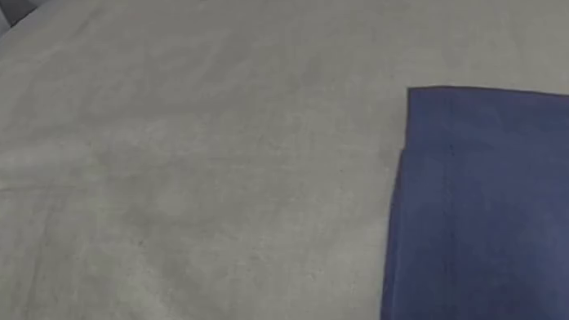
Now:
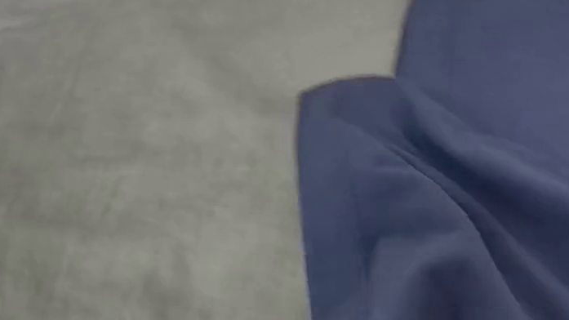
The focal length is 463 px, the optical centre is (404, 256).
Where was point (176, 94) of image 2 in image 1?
[133, 314]
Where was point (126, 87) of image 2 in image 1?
[83, 298]
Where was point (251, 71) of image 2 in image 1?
[214, 285]
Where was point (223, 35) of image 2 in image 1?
[182, 229]
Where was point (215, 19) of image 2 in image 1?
[174, 204]
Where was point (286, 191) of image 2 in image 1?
out of view
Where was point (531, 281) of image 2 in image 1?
out of view
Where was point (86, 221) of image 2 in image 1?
out of view
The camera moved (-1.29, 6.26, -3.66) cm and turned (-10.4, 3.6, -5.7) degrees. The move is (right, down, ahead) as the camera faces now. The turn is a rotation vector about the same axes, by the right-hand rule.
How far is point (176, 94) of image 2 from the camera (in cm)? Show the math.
In image 1: (133, 314)
Lens distortion: too large to triangulate
Depth ~ 20.5 cm
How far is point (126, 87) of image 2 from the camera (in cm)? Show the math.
In image 1: (83, 298)
Lens distortion: too large to triangulate
Depth ~ 21.1 cm
